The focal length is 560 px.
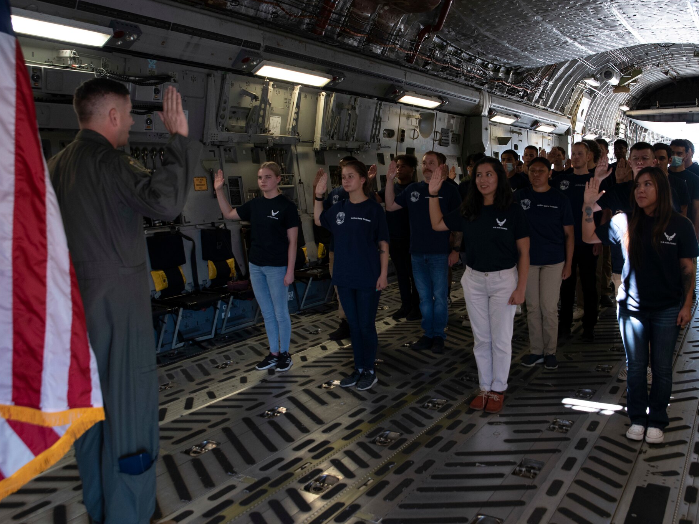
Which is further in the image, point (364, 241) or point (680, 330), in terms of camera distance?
point (680, 330)

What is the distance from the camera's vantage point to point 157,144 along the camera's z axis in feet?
22.0

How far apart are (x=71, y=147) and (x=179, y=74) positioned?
4425 mm

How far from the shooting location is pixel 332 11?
7.62 m

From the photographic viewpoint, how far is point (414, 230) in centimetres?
605

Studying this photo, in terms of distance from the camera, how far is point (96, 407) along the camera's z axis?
2188 millimetres

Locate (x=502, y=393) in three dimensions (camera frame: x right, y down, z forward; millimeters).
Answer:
(1226, 1056, 4512)

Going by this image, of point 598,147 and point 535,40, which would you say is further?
point 535,40

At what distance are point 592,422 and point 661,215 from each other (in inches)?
63.8

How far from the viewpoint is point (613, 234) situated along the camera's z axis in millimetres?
3961

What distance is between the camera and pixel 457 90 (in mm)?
11131

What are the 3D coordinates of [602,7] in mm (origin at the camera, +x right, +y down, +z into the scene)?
(3355, -3380, 7439)

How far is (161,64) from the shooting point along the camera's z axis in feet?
21.1

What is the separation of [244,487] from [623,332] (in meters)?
2.69

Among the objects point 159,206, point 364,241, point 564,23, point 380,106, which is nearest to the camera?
point 159,206

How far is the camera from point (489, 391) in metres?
4.51

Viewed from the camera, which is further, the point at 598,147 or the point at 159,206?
the point at 598,147

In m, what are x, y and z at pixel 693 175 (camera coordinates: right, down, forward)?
(3.95, -1.00, 6.48)

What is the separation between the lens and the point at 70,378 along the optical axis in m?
2.12

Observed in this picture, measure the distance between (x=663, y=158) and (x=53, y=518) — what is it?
6015 millimetres

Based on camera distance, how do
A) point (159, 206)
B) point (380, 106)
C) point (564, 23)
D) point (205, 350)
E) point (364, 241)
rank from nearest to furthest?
point (159, 206)
point (364, 241)
point (205, 350)
point (564, 23)
point (380, 106)

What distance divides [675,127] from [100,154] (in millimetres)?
25841

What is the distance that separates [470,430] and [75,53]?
5.13m
